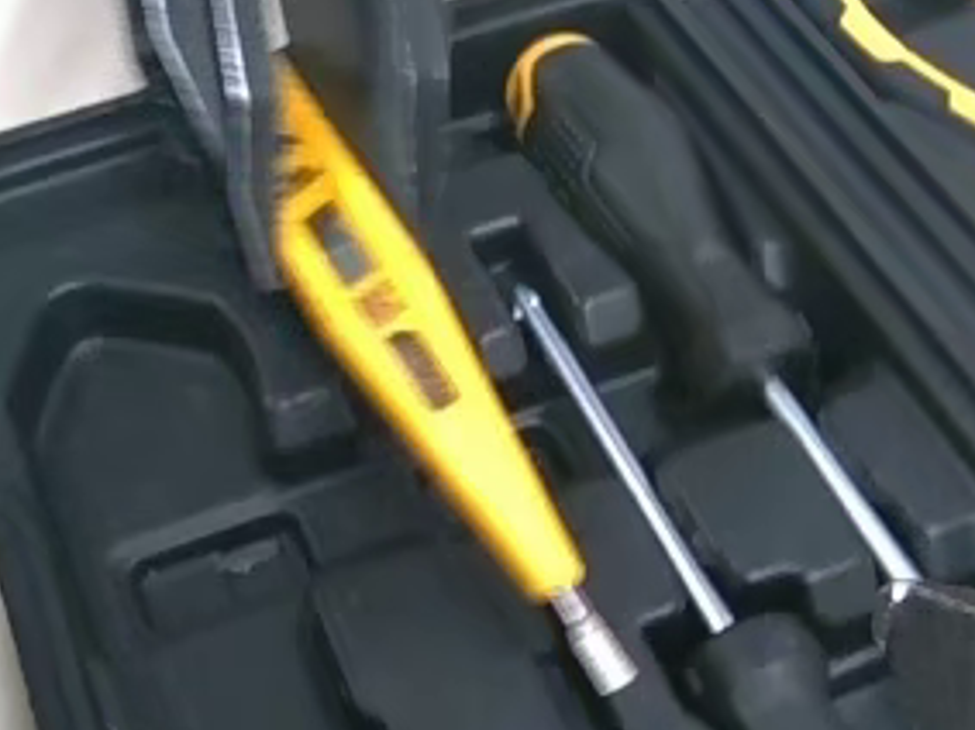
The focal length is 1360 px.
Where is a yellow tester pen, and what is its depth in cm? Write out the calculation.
Pixel: (360, 270)
Edge pixels: (385, 415), (481, 362)
Apparent size = sqrt((481 - 385)^2 + (415 - 362)^2) = 110 px
Physical size: about 1.6 cm
Depth = focal length * physical size / apparent size = 1360 * 1.6 / 110 = 19.8 cm
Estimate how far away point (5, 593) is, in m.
0.196
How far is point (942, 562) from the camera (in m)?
0.194
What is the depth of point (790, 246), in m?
0.222
